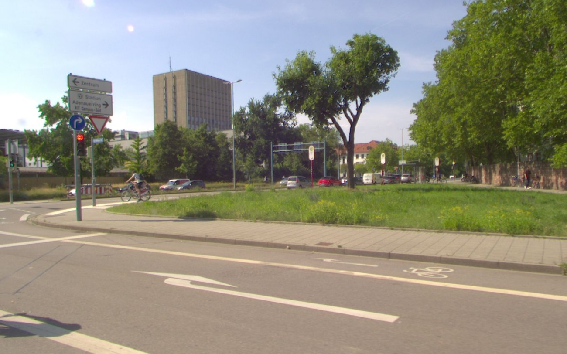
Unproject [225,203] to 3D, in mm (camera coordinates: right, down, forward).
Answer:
(-2555, 1128, 18951)

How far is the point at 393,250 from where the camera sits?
8.90 metres

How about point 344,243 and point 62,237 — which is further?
point 62,237

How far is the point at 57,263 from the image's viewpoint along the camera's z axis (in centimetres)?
821

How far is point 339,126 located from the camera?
30461 mm

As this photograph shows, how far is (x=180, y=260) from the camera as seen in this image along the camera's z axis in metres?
8.45

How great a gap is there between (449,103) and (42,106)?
50.0 meters

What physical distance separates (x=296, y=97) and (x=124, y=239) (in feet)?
66.2

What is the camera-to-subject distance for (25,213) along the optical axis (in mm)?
19977

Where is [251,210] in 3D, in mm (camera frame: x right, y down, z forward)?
(-1230, 1253, 16500)

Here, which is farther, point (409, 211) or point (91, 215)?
point (91, 215)

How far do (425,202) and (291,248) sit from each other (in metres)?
11.2

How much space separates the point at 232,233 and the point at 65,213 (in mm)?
11155

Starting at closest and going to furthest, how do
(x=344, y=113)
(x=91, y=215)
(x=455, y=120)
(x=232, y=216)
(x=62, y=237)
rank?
(x=62, y=237), (x=232, y=216), (x=91, y=215), (x=344, y=113), (x=455, y=120)

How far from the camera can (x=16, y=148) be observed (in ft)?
104

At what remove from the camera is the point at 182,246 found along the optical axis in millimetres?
10464

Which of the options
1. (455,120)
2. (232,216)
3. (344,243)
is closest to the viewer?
(344,243)

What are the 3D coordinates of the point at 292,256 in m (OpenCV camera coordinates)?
(0.20, 1.61, 8.97)

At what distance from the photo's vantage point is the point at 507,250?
869 cm

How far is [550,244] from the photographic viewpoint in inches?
363

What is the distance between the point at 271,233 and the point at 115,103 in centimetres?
927

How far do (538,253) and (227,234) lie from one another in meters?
7.34

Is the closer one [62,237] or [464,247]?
[464,247]
